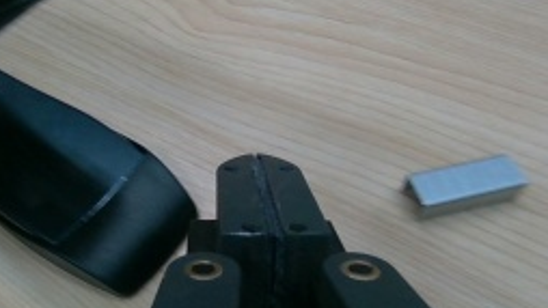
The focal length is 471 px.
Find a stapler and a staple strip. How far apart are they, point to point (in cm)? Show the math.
Stapler: pixel (50, 188), depth ≈ 15.9 cm
Staple strip: pixel (469, 183), depth ≈ 15.0 cm
Offset across the image ≈ 13.7 cm
Depth offset = 15.9 − 15.0 = 0.9 cm
Straight-line distance = √(offset across the image² + depth offset²) = √(13.7² + 0.9²) = 13.7 cm
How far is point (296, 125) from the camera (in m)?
0.184
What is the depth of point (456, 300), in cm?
13.9
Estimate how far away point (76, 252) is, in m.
0.146
